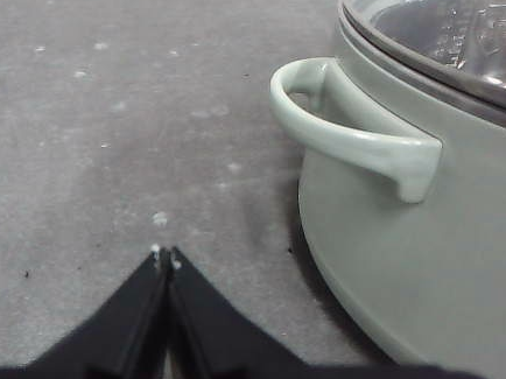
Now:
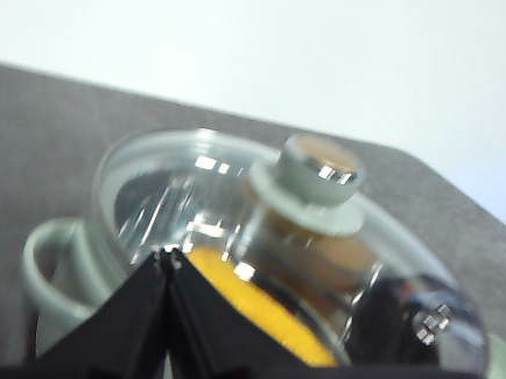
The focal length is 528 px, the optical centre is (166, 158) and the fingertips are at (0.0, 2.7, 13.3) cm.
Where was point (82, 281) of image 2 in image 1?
[354, 112]
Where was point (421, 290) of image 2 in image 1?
out of view
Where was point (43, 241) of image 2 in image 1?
[293, 80]
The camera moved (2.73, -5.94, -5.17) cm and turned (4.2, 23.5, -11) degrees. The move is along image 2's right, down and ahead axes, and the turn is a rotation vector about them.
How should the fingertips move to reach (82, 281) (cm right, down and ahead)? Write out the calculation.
Match in image 1: (354, 112)
Lens distortion: small
With the camera's turn undone = (354, 112) rotated by (-4.2, -23.5, 11) degrees = (132, 167)
Disparity in y = 167 - 281 = -114 px
Pixels from centre = 167 - 158 = 9 px
Depth = (focal length * move down - pixels from centre * move ahead) / disparity = (528 * (-5.94) - 9 * (-5.17)) / (-114) = (-3136.32 - (-46.53)) / (-114) = -3089.79 / (-114) = 27.1 cm
Right of the camera = (x - centre x) * depth / focal length = (82 - 166) * 27.1 / 528 = -4.3 cm
Down from the camera = (y - centre y) * depth / focal length = (281 - 158) * 27.1 / 528 = 6.3 cm
Offset = (right, down, depth) - fingertips = (-4.3, 6.3, 27.1) - (0.0, 2.7, 13.3) = (-4.3, 3.6, 13.8) cm
Is that point where the fingertips would close? no
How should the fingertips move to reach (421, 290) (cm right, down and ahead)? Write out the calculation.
Match in image 1: out of view, so can't triangulate
Estimated depth: about 33.3 cm
Right of the camera = (x - centre x) * depth / focal length = (421 - 166) * 33.3 / 528 = 16.1 cm
Down from the camera = (y - centre y) * depth / focal length = (290 - 158) * 33.3 / 528 = 8.3 cm
Offset = (right, down, depth) - fingertips = (16.1, 8.3, 33.3) - (0.0, 2.7, 13.3) = (16.1, 5.6, 20.0) cm
Is that point where the fingertips would close? no
